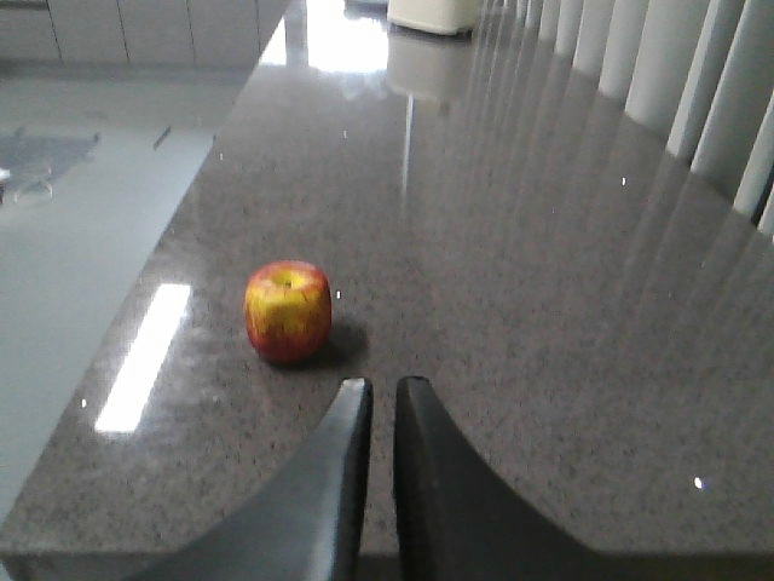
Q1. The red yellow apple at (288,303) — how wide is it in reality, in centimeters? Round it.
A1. 6 centimetres

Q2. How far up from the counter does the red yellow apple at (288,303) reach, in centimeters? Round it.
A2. 7 centimetres

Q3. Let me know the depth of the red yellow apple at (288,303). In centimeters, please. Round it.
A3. 43 centimetres

